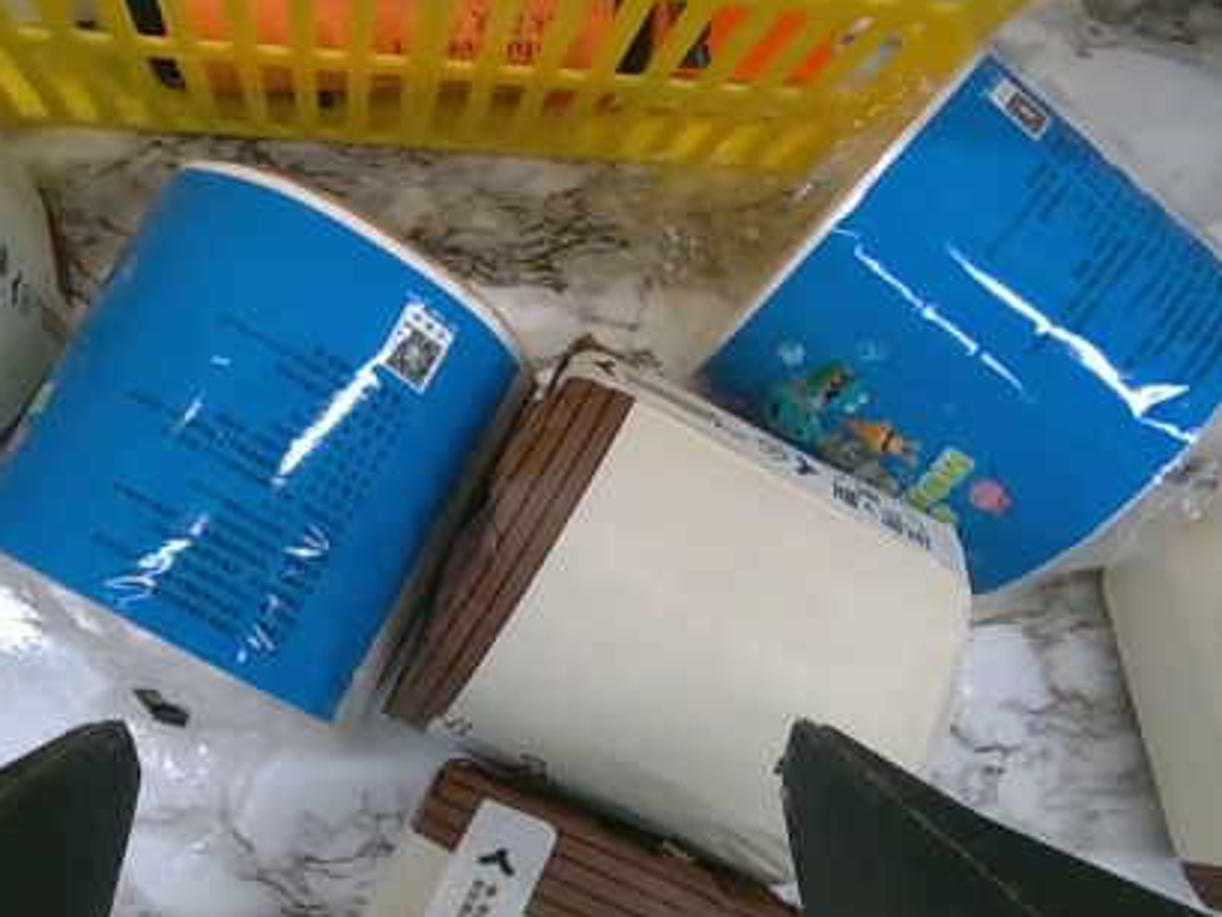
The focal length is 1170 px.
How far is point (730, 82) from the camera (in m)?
0.305
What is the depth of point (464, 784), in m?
0.272
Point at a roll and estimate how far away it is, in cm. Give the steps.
Position in the image: (670, 586)
Opposite edges: (474, 523), (940, 732)
Size in pixels = sqrt((940 - 474)^2 + (732 - 523)^2) = 511 px
True size ≈ 11.2 cm
Depth = focal length * true size / size in pixels = 1170 * 11.2 / 511 = 25.6 cm
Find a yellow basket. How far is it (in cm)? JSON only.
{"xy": [327, 10], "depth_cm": 27.6}
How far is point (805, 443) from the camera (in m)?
0.313
